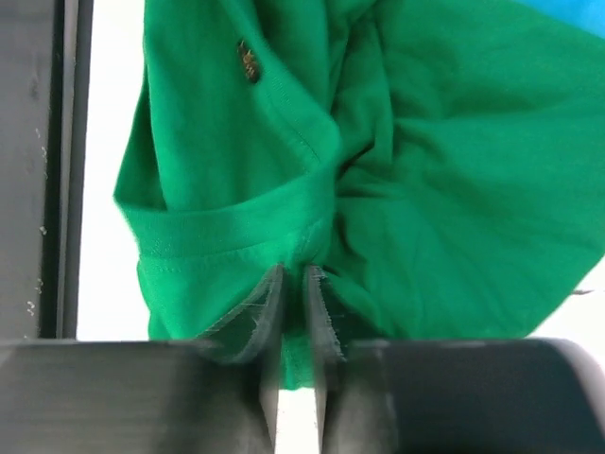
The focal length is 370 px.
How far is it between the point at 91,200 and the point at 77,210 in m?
0.016

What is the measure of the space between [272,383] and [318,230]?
0.211 feet

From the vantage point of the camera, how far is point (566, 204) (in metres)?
0.178

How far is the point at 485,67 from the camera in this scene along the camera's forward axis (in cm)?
19.0

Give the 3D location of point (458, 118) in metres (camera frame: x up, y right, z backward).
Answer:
(0.058, 0.084, -0.196)

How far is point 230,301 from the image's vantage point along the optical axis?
0.147m

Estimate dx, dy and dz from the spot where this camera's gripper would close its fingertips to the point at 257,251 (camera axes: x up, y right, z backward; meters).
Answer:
(0.012, -0.015, 0.006)

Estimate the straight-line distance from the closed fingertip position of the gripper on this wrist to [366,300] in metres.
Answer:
0.043

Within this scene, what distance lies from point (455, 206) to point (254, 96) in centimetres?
11.7

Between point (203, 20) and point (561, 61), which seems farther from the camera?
point (561, 61)

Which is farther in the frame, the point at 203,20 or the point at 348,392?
the point at 203,20

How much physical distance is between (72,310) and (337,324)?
0.263 meters

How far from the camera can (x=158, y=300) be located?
0.473 ft

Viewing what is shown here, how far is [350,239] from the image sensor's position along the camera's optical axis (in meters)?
0.187

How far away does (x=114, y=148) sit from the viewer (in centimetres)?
26.8

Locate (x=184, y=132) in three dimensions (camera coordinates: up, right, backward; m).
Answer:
(0.036, -0.044, -0.141)

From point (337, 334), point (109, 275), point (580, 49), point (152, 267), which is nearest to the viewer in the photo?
point (337, 334)

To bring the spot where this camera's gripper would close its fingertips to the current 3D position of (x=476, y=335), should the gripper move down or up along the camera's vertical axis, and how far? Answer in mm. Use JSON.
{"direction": "down", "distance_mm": 32}

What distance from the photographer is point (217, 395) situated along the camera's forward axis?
0.044 m

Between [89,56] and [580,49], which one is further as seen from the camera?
[89,56]

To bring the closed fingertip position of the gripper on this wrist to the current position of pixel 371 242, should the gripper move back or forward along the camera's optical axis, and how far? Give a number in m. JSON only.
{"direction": "forward", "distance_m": 0.038}

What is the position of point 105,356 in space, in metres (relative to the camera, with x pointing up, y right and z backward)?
(-0.012, -0.018, -0.034)

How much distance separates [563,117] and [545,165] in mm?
28

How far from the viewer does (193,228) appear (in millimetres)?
137

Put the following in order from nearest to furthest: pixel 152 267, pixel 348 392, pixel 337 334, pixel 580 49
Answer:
1. pixel 348 392
2. pixel 337 334
3. pixel 152 267
4. pixel 580 49

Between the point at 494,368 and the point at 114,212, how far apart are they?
281 millimetres

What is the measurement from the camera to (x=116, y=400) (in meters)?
0.031
